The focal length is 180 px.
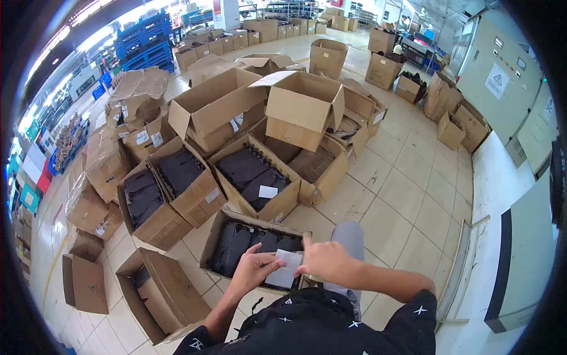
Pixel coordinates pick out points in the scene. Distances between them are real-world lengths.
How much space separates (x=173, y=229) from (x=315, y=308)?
929mm

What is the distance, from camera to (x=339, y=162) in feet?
3.54

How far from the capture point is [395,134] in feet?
5.25

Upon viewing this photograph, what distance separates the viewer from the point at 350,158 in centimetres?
135.2

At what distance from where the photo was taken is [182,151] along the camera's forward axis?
3.453 feet

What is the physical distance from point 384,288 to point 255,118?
3.872ft

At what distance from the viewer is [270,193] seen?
929mm

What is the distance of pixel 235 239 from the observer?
0.77 metres

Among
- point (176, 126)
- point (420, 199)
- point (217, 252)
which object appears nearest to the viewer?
point (217, 252)

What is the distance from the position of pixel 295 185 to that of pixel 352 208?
488 mm

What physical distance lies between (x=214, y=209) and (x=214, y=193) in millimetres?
130

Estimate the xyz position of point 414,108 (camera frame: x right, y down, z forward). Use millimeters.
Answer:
(1790, -1054, 1931)

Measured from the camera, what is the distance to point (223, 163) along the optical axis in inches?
38.59

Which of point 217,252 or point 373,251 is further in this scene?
point 373,251

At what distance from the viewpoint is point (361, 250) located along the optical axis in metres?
0.63

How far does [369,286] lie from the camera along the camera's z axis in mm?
292

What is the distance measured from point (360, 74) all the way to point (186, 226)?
3.05 meters

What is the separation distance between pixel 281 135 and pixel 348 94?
0.62 metres

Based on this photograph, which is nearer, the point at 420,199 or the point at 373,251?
the point at 373,251

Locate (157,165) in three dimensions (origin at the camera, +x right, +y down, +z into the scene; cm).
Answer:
(-87.0, -11.6, 98.6)

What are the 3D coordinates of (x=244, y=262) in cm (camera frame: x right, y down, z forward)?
(-8.7, 16.2, 34.0)

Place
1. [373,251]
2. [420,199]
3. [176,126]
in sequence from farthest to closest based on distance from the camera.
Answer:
[420,199]
[373,251]
[176,126]

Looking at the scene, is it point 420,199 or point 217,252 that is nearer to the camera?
point 217,252
